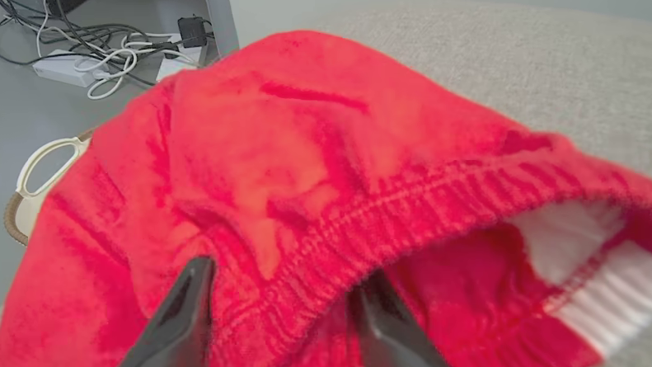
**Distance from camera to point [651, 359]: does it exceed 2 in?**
Yes

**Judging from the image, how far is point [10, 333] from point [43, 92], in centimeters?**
118 cm

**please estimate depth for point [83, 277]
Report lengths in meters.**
0.12 m

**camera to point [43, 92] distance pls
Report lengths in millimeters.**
1046 mm

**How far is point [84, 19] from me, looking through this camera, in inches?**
51 in

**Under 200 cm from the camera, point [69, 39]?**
Yes

